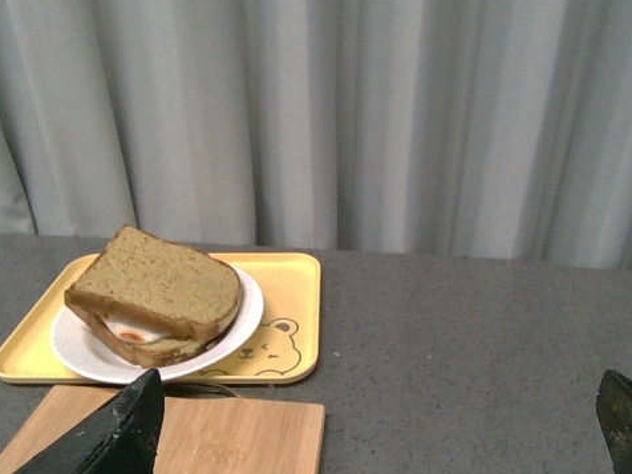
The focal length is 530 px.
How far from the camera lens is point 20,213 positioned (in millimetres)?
751

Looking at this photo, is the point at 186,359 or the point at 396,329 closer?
the point at 186,359

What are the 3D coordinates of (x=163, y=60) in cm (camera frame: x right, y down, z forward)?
(-17.3, -20.1, 61.6)

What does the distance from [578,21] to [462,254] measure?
0.312 metres

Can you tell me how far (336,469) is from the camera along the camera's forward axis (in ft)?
1.313

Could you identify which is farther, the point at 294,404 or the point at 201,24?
the point at 201,24

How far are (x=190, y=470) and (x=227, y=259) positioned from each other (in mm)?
344

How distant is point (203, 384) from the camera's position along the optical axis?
48.4 cm

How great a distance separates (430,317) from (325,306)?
0.117 meters

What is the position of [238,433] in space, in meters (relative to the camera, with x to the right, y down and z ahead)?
(-0.062, 0.158, 0.416)

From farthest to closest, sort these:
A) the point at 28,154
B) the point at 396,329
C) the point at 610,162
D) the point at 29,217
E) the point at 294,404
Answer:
the point at 29,217 > the point at 28,154 > the point at 610,162 > the point at 396,329 > the point at 294,404

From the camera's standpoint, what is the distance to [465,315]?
22.72 inches

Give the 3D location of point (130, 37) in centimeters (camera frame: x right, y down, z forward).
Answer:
(-21.4, -23.0, 62.6)

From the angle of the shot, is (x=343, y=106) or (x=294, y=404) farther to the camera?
(x=343, y=106)

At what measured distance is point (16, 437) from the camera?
1.372 ft

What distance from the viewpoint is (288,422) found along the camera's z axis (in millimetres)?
424

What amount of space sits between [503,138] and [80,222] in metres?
0.567

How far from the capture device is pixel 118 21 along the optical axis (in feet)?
2.044

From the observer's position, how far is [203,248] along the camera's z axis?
0.718 meters

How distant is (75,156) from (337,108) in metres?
0.336

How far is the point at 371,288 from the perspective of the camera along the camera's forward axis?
628mm

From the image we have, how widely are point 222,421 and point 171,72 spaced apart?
399mm

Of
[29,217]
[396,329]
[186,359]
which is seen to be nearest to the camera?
[186,359]
